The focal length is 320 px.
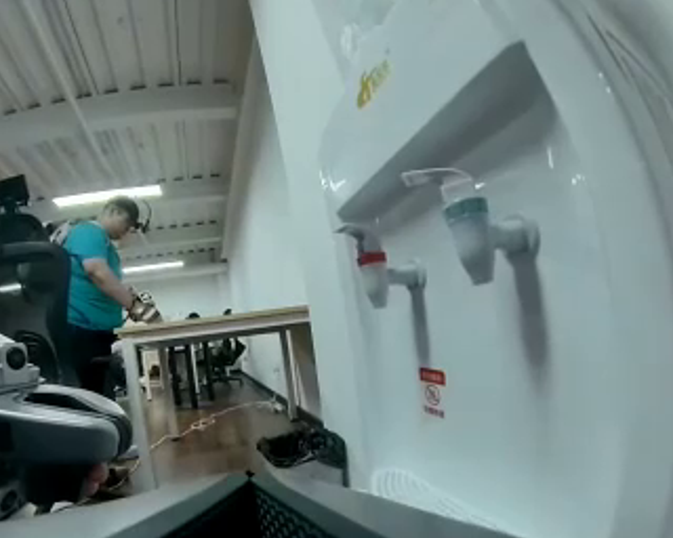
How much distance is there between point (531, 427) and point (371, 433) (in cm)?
19.2

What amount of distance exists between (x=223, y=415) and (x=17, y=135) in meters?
3.379

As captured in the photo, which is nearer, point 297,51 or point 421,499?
point 421,499

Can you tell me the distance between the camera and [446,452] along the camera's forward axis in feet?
0.855

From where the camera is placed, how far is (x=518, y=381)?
0.670ft

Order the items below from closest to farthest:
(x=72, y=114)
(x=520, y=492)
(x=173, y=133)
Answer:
(x=520, y=492) → (x=72, y=114) → (x=173, y=133)

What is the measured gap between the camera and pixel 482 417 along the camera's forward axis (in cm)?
22.9

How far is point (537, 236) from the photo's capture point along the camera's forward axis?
0.194 m

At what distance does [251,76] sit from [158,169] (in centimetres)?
211.2

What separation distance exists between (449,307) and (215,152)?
4065 mm

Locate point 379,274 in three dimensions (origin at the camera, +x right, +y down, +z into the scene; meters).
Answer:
(0.037, 0.004, 0.283)

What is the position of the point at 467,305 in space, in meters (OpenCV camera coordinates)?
(0.103, 0.027, 0.250)

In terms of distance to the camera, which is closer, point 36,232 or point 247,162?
point 36,232

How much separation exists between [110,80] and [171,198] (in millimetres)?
1903

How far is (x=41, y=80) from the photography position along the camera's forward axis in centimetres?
184.2

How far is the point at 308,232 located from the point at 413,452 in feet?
2.782

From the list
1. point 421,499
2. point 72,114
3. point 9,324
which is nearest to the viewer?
point 421,499

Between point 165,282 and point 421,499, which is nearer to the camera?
point 421,499

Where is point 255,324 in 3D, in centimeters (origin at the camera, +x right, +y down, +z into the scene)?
(-36.3, 25.0, 139.1)

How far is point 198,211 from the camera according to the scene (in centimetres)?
432.9

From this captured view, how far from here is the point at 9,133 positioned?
194.5 centimetres

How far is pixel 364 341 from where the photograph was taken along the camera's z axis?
34.9 centimetres

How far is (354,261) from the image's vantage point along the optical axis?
0.367 meters
